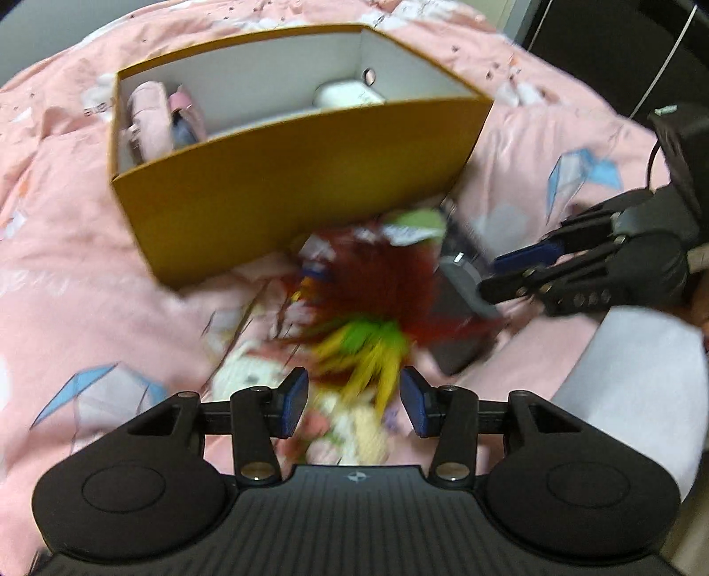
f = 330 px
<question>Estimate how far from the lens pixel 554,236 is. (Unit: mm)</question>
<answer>207 millimetres</answer>
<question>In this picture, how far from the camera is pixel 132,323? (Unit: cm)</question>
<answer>16.4 centimetres</answer>
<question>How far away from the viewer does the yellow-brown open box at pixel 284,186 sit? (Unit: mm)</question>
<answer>195 millimetres</answer>
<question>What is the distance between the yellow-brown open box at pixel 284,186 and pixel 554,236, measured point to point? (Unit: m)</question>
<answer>0.191 metres</answer>
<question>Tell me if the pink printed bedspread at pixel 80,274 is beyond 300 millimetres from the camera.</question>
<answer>no</answer>
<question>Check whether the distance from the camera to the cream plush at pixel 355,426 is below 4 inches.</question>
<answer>no</answer>
